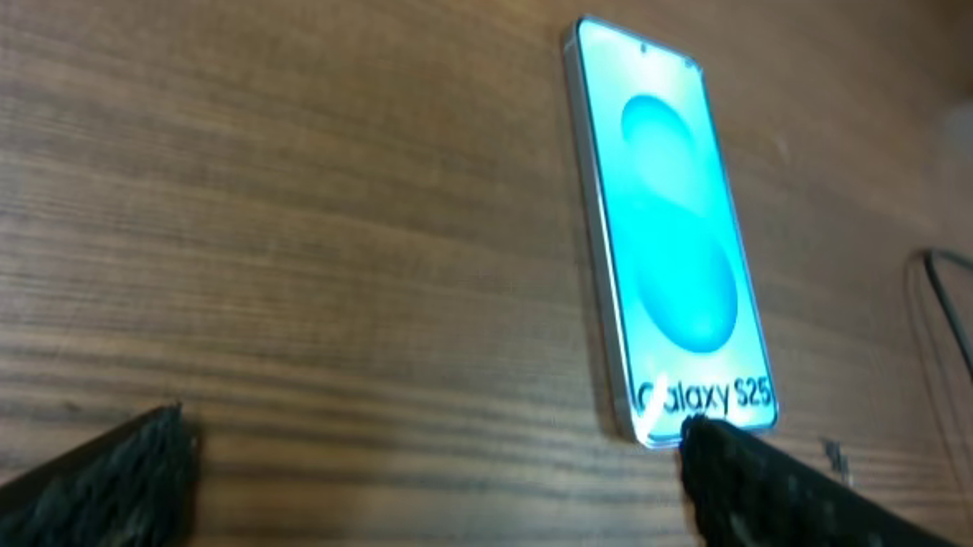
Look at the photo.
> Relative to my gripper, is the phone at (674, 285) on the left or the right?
Right.
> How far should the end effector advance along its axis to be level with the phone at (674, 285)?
8.0 cm.
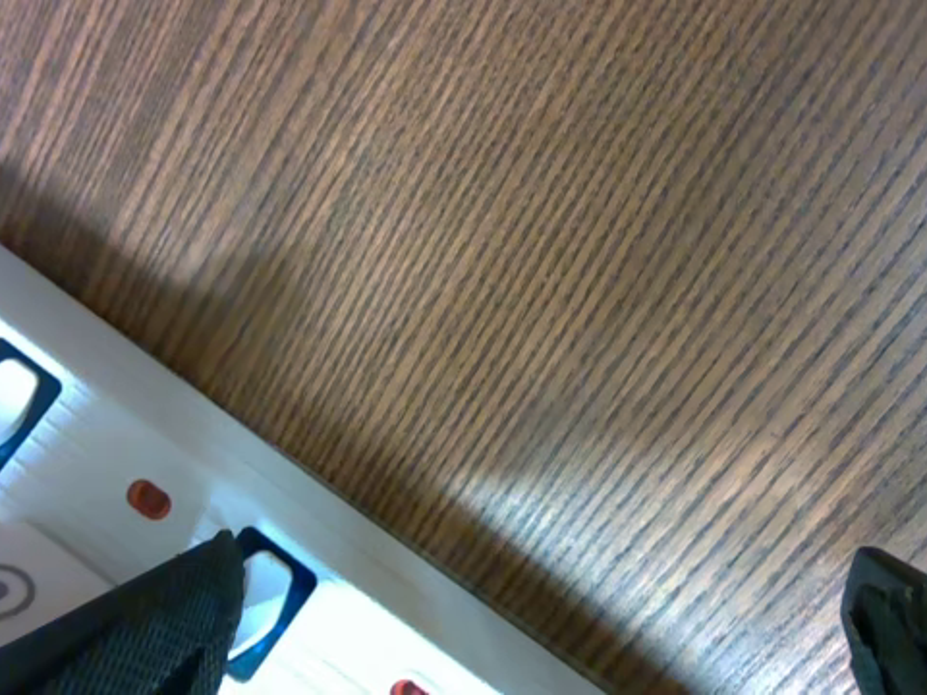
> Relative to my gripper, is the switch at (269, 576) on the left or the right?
Left.
